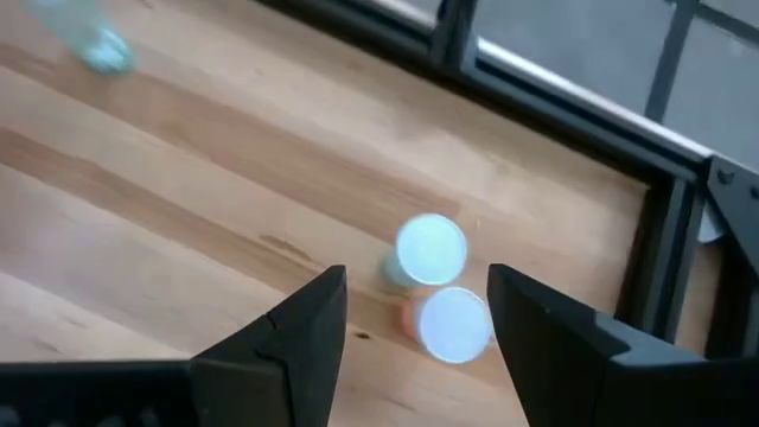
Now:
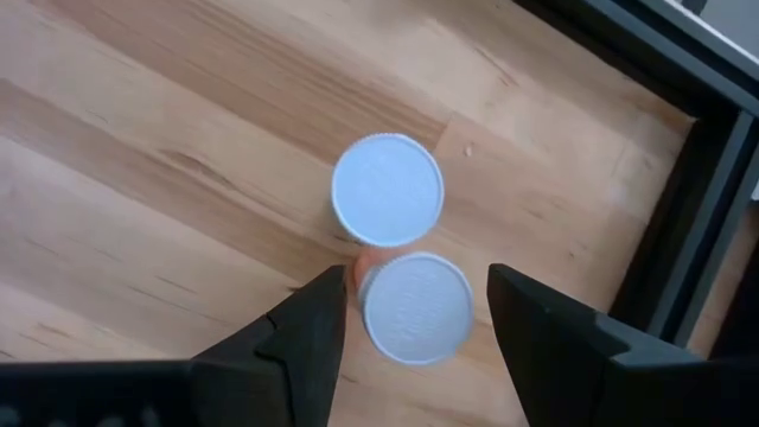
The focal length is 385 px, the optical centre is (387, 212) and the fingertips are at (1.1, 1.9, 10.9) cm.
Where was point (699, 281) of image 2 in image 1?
[671, 305]
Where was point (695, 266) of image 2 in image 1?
[665, 294]
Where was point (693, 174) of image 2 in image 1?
[650, 225]
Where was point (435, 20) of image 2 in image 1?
[443, 131]
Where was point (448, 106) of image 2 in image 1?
[460, 190]
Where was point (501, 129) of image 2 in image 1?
[501, 204]
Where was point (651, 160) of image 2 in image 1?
[619, 218]
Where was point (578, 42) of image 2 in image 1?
[549, 136]
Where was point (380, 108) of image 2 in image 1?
[412, 196]
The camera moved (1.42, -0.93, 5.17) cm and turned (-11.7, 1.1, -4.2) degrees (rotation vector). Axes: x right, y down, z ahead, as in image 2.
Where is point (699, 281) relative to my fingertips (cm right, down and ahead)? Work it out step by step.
Same point in image 1: (671, 305)
Lens distortion: small
With the camera's turn undone = (671, 305) rotated by (11.7, -1.1, 4.2) degrees = (646, 243)
Disparity in x = 646 − 699 = -53 px
Pixels from centre = 646 − 387 = 259 px
Depth = (focal length × move right − pixels from centre × move ahead) ÷ disparity = (385 × 1.42 − 259 × 5.17) ÷ (-53) = (546.7 − 1339.03) ÷ (-53) = -792.33 ÷ (-53) = 14.9 cm
Right of the camera = (x − centre x) × depth ÷ focal length = (699 − 387) × 14.9 ÷ 385 = 12.1 cm
Down from the camera = (y − centre y) × depth ÷ focal length = (281 − 212) × 14.9 ÷ 385 = 2.7 cm
From the fingertips = (right, down, depth) − fingertips = (12.1, 2.7, 14.9) − (1.1, 1.9, 10.9) = (11.0, 0.8, 4.0) cm
Between the fingers? no
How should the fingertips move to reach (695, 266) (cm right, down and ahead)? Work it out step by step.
Same point in image 1: (665, 294)
Lens distortion: small
With the camera's turn undone = (665, 294) rotated by (11.7, -1.1, 4.2) degrees = (643, 233)
Disparity in x = 643 − 695 = -52 px
Pixels from centre = 643 − 387 = 256 px
Depth = (focal length × move right − pixels from centre × move ahead) ÷ disparity = (385 × 1.42 − 256 × 5.17) ÷ (-52) = (546.7 − 1323.52) ÷ (-52) = -776.82 ÷ (-52) = 14.9 cm
Right of the camera ≈ 12.1 cm
Down from the camera ≈ 2.1 cm
From the fingertips = (right, down, depth) − fingertips = (12.1, 2.1, 14.9) − (1.1, 1.9, 10.9) = (11.0, 0.2, 4.0) cm
Between the fingers? no
